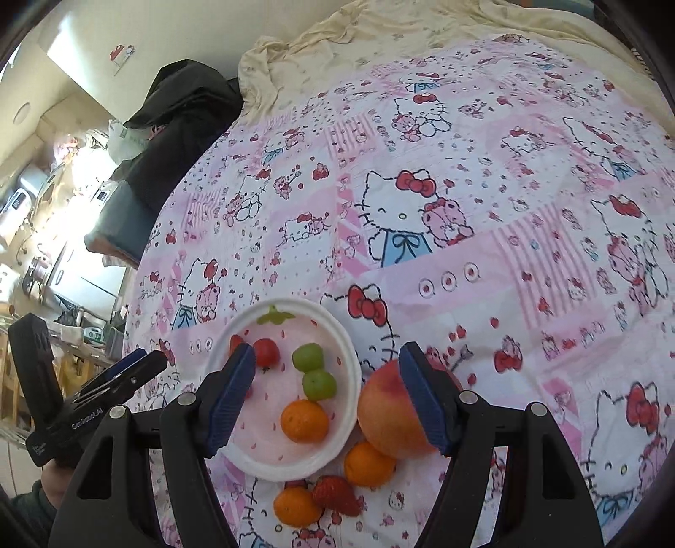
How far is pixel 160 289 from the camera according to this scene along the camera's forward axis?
1.335 ft

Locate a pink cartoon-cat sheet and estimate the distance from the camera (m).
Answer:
[485,177], 0.232 m

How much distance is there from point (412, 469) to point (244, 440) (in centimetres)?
18.2

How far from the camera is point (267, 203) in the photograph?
39.9cm

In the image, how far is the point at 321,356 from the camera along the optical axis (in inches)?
9.43

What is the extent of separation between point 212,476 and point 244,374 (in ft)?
0.82

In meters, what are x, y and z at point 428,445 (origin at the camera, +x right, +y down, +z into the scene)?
(0.067, 0.108, 0.136)

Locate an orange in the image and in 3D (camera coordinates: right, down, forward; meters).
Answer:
(368, 464), at (0.032, 0.140, 0.159)

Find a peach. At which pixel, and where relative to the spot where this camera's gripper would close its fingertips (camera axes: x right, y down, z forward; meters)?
(390, 417), offset (0.039, 0.049, 0.013)

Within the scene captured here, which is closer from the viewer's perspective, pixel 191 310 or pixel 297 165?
pixel 191 310

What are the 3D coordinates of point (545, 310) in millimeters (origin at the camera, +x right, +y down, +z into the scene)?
(179, 24, 155)

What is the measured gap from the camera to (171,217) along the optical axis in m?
0.46

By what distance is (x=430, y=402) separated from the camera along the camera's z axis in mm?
76

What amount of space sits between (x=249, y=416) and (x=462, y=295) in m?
0.26

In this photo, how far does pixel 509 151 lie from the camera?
0.23m

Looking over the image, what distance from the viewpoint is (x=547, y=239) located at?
17.0cm

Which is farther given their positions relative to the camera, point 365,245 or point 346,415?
point 365,245

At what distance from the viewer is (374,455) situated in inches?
6.40

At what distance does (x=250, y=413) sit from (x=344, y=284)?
0.18 m

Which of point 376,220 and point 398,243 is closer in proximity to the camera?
point 398,243

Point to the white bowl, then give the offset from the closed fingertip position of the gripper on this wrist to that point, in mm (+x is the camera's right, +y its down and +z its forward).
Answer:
(238, 329), offset (-107, 23, 170)
